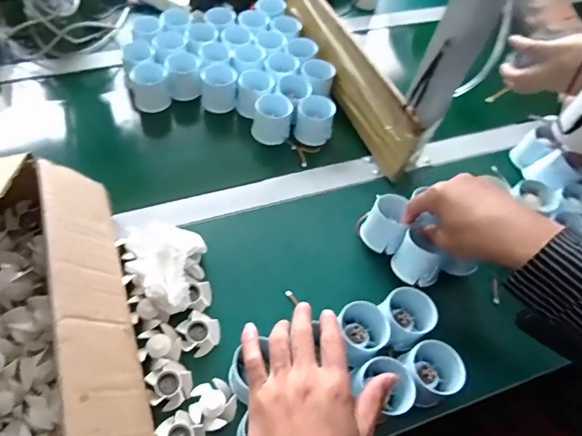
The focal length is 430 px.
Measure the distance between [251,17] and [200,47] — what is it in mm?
127

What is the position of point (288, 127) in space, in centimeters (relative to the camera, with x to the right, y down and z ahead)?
(-0.4, -13.5, 63.2)

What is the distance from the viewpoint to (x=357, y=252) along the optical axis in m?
0.607

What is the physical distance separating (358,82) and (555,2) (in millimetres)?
350

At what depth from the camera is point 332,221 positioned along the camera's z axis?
2.003 feet

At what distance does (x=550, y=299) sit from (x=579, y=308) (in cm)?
2.1

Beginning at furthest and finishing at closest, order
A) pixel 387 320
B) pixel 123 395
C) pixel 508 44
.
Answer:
1. pixel 508 44
2. pixel 387 320
3. pixel 123 395

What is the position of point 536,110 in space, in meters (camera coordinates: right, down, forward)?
(0.447, -0.197, 0.821)

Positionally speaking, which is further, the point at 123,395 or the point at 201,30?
the point at 201,30

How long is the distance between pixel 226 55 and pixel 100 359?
1.693 feet

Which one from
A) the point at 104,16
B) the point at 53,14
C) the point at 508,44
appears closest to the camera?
the point at 508,44

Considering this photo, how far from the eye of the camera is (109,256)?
0.420 metres

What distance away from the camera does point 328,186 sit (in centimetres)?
64.5

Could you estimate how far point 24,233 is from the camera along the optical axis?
1.407ft

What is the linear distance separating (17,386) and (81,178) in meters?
0.213

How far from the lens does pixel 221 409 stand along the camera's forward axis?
405 millimetres

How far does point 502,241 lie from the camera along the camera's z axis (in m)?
0.396

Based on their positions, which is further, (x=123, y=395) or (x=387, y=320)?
(x=387, y=320)

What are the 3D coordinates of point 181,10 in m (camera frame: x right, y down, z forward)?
(-0.189, -0.358, 0.722)

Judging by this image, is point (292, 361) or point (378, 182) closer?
point (292, 361)

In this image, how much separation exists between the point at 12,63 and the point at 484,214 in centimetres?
74.5

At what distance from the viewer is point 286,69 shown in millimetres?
672

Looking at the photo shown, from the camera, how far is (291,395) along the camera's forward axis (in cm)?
35.3
